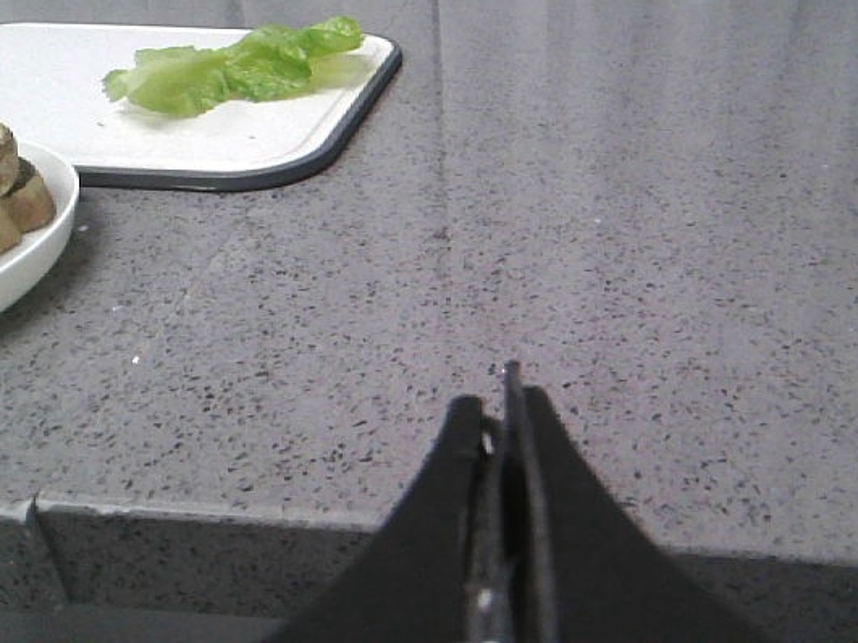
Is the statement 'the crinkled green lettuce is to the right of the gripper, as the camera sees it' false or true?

false

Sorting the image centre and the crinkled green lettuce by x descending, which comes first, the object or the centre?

the centre

